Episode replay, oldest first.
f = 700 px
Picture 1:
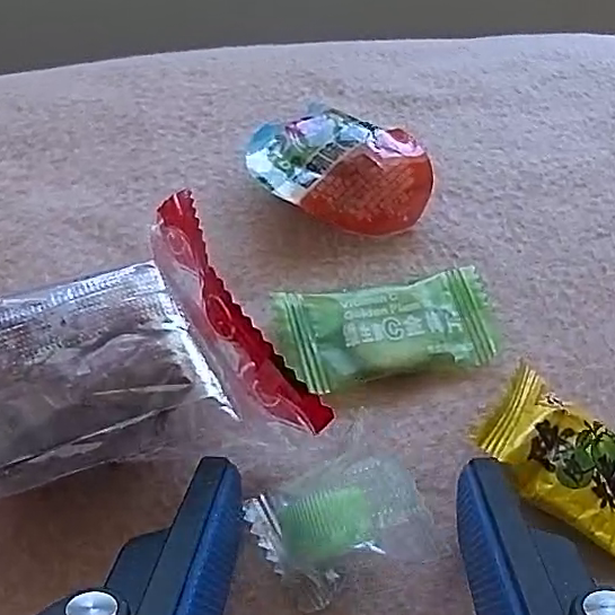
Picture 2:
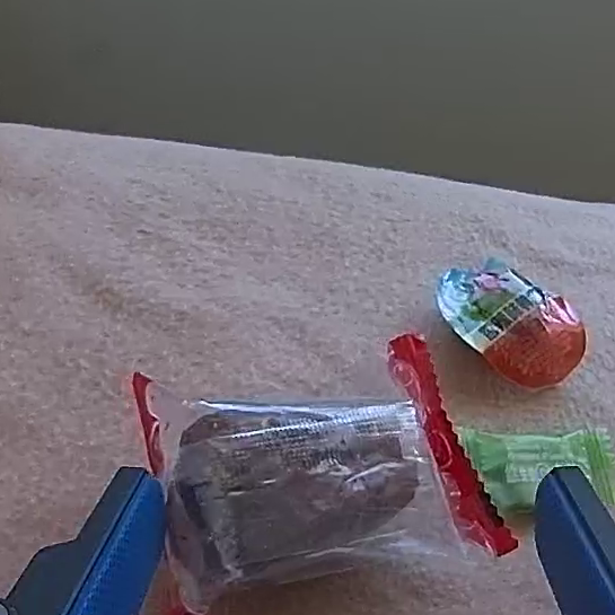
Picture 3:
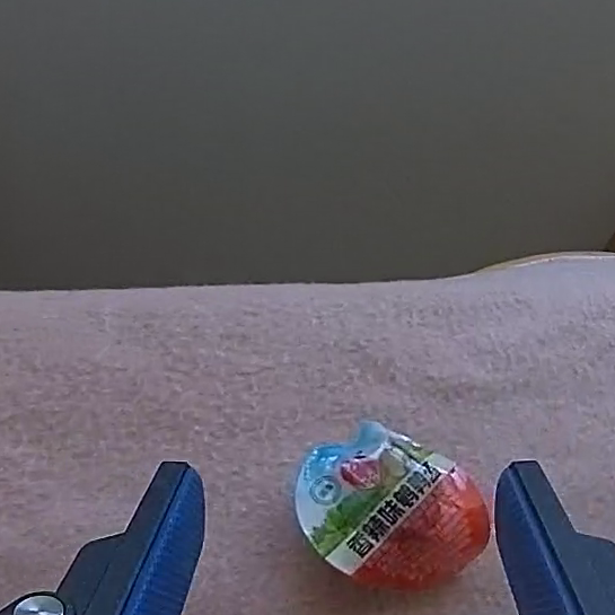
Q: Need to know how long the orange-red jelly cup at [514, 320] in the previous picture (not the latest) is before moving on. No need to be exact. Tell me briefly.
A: I'd say 2 inches.
